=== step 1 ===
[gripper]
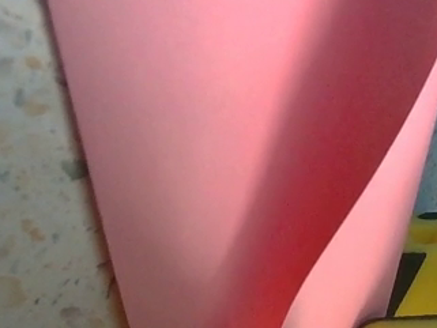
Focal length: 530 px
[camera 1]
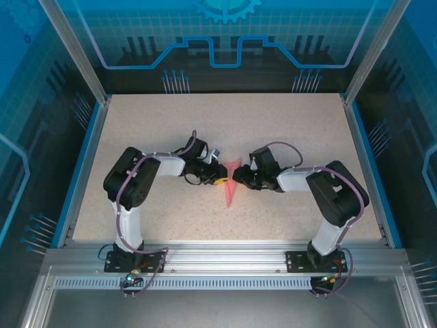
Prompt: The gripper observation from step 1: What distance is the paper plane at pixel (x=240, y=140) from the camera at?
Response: 8.1 cm

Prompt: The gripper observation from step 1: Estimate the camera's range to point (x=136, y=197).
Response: 7.2 cm

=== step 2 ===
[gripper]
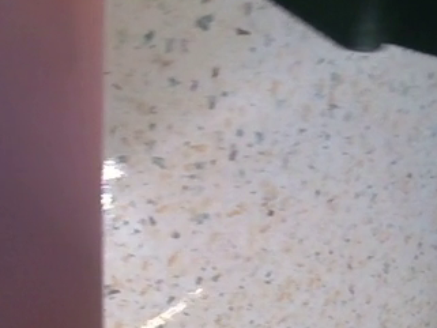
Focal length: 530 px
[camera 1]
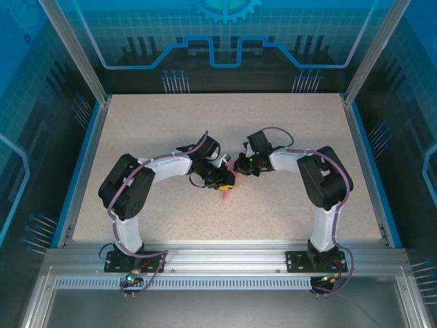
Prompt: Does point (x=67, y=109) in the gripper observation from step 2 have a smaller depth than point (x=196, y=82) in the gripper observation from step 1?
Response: No

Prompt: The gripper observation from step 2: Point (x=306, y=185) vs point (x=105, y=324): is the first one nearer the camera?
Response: No

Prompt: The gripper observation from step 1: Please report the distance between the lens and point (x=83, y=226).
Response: 7.0 cm

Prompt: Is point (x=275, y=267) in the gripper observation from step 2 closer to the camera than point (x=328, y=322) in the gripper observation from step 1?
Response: No

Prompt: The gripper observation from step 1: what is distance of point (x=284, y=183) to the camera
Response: 8.9 cm

